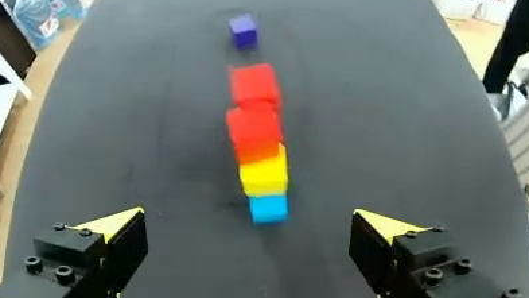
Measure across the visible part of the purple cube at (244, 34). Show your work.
Physical span ≈ 4.7 cm
Edges: (240, 15), (248, 48)
Span in pixels = √((248 − 240)² + (48 − 15)²) = 34 px
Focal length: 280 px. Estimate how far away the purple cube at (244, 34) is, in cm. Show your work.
Depth = focal length × physical span ÷ span in pixels = 280 × 4.7 ÷ 34 = 38.7 cm
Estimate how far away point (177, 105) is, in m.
0.343
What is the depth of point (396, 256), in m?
0.069
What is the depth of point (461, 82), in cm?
33.1
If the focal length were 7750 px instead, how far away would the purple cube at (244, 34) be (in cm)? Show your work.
Depth = focal length × physical span ÷ span in pixels = 7750 × 4.7 ÷ 34 = 1071.3 cm
